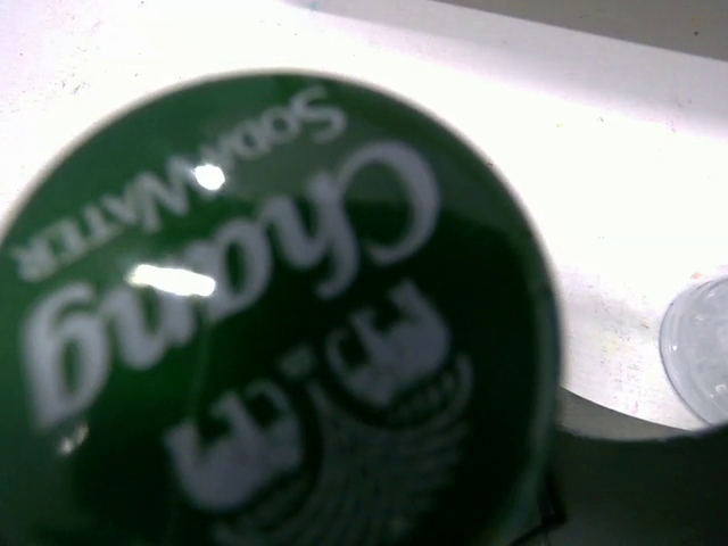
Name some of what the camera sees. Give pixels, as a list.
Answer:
- green cap (273,319)

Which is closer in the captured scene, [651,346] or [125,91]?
[651,346]

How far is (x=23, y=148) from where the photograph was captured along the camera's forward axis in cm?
20.7

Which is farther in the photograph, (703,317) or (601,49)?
(601,49)

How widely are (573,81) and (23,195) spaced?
26.8cm

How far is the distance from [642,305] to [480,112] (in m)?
0.116

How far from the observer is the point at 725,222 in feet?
0.674

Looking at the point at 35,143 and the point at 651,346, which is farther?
the point at 35,143

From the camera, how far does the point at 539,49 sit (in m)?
0.232

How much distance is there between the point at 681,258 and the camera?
19.9 cm

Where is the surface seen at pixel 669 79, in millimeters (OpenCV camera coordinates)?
(159, -102, 228)

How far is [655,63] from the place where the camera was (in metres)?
0.231

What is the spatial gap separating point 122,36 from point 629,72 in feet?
0.864

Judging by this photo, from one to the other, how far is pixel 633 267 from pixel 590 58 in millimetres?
115

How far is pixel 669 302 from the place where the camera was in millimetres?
193

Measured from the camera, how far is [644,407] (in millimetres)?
179

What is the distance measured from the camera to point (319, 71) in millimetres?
224

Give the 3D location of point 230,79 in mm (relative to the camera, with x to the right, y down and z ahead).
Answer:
(-66, -99, 221)
